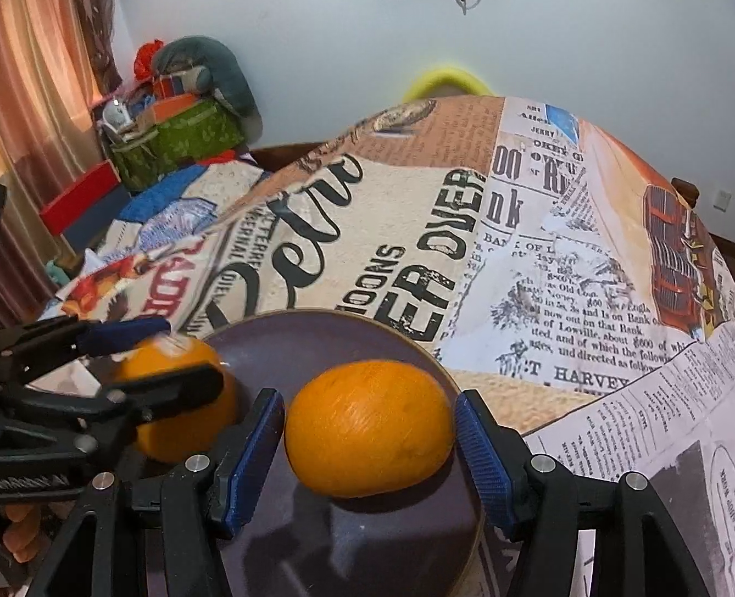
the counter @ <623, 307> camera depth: 7.4 inches
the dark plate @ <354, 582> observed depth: 3.9 inches
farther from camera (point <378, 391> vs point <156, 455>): Point <156, 455>
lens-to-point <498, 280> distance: 9.1 inches
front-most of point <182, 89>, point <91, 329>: Point <91, 329>
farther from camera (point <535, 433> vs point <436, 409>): Point <535, 433>
